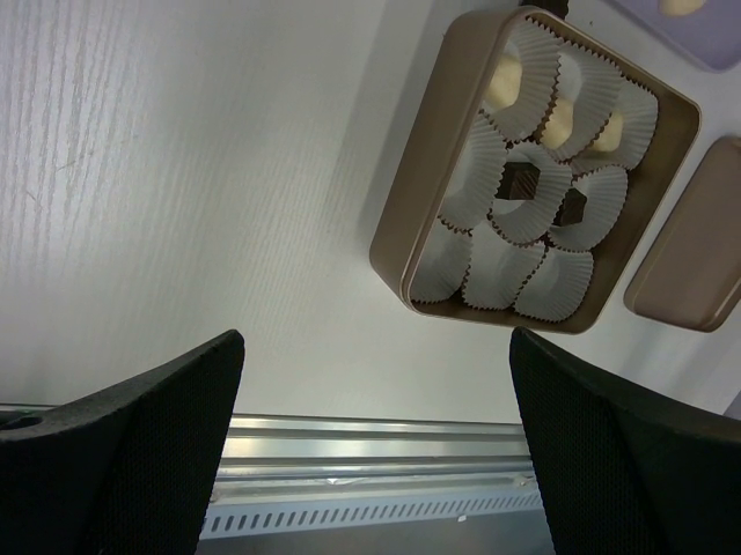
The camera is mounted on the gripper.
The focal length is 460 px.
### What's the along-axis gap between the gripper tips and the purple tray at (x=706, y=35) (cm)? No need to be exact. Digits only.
29

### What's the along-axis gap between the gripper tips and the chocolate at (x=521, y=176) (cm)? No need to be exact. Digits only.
18

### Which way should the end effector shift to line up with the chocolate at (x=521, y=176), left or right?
right

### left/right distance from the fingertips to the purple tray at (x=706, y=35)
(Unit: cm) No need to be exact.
right by 26

